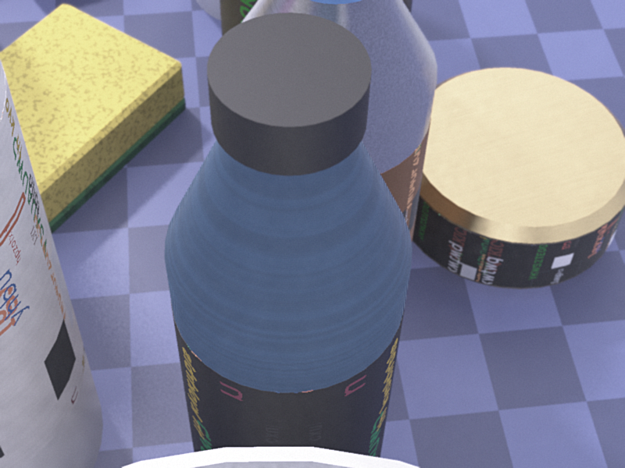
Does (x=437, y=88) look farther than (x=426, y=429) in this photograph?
Yes

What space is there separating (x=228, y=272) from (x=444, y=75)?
0.841ft

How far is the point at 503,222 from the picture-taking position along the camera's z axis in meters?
0.351

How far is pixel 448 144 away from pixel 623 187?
0.203ft

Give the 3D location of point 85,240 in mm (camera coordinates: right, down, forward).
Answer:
(-84, 2, 386)

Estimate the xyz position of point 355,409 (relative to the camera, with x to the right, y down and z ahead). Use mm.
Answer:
(10, 41, 247)

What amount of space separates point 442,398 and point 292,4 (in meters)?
0.150

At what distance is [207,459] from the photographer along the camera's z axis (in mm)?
209

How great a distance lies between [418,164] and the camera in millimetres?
302

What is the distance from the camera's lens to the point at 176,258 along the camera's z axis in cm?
22.3

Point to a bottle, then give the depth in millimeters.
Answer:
[288,249], 204 millimeters

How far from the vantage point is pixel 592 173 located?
14.37 inches

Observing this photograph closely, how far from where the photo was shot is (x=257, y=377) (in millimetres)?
226

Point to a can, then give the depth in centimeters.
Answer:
(519,179), 36.3 centimeters

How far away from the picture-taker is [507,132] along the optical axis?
1.234ft

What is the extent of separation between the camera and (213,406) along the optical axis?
0.812ft

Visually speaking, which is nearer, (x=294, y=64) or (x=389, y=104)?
(x=294, y=64)

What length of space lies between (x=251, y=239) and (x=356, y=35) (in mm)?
81

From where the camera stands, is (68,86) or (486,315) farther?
(68,86)
